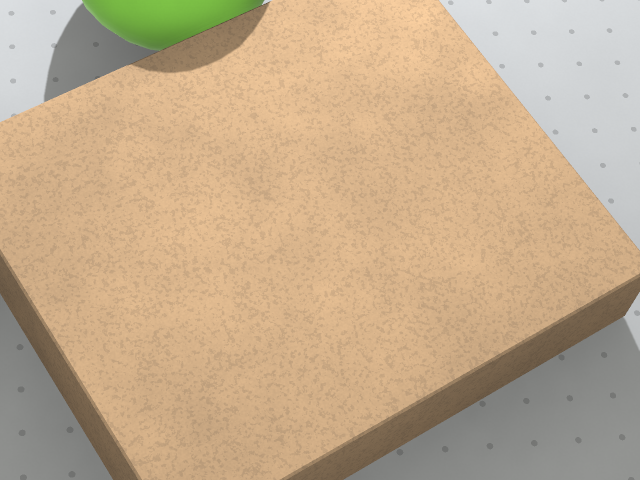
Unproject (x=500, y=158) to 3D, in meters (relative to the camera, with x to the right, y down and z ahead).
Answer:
(0.061, -0.028, 0.538)

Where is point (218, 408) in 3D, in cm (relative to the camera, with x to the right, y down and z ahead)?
(-3.1, 5.1, 48.2)

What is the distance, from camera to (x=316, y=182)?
1.722ft

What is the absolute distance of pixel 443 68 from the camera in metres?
0.553

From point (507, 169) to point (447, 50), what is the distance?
51mm

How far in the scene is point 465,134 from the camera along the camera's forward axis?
21.30 inches

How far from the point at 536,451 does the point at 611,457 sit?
25 mm

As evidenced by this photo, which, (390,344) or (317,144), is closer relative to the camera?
(390,344)

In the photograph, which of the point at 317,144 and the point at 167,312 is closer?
the point at 167,312

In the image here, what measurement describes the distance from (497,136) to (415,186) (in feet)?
0.119

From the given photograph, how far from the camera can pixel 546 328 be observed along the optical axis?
1.668 feet

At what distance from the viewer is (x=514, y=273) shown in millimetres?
516

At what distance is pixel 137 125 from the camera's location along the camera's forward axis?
528 mm

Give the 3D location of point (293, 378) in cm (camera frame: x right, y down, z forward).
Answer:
(-0.8, 4.3, 49.0)

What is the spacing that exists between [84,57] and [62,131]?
0.068m

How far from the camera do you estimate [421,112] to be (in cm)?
54.3

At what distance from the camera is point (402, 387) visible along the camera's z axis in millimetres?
492

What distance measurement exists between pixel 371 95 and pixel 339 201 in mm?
44

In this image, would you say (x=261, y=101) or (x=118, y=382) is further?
(x=261, y=101)

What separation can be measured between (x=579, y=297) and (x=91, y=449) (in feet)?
0.542

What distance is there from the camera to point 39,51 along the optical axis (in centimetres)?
58.3
